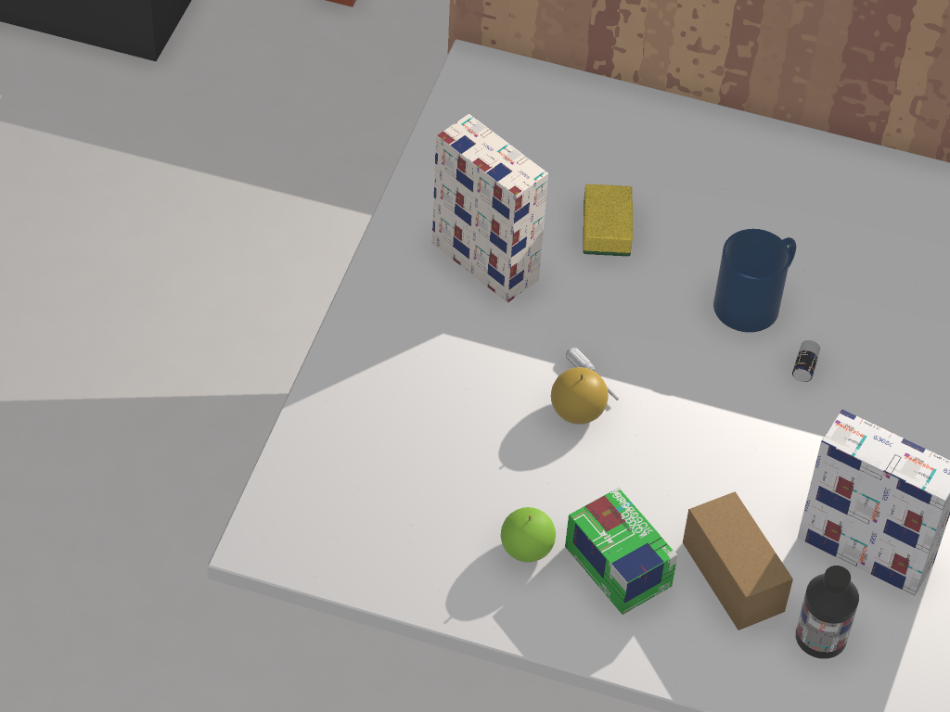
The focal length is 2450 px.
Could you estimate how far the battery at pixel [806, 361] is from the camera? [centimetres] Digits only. 313
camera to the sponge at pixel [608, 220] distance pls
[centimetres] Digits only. 325
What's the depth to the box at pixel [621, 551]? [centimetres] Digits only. 288
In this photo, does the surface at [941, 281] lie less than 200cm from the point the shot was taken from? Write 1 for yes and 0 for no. 0
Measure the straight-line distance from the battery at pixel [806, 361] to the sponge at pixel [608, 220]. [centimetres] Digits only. 33
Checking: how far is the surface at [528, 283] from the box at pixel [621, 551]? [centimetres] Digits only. 48
